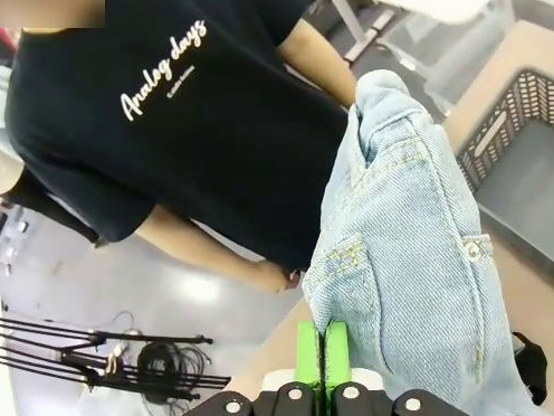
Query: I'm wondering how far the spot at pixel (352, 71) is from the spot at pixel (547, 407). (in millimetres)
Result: Approx. 1878 mm.
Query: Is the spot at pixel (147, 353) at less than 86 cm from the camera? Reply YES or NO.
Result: NO.
